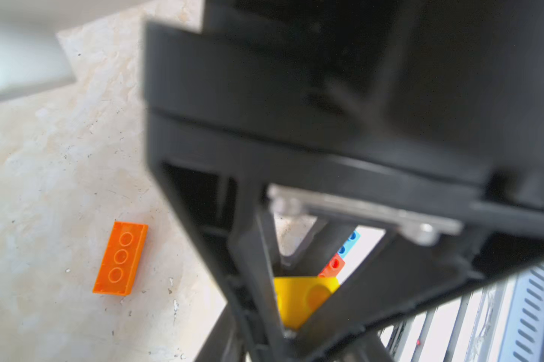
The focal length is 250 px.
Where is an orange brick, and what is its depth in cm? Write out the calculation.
Pixel: (119, 265)
Endpoints: (104, 253), (138, 264)
Span in pixels = √((138 - 104)² + (264 - 253)²) = 36 px
Physical span ≈ 3.4 cm
Distance from the camera = focal length × physical span / span in pixels = 250 × 3.4 / 36 = 23.6 cm
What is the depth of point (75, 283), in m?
0.246
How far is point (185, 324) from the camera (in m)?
0.244
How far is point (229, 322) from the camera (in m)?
0.072
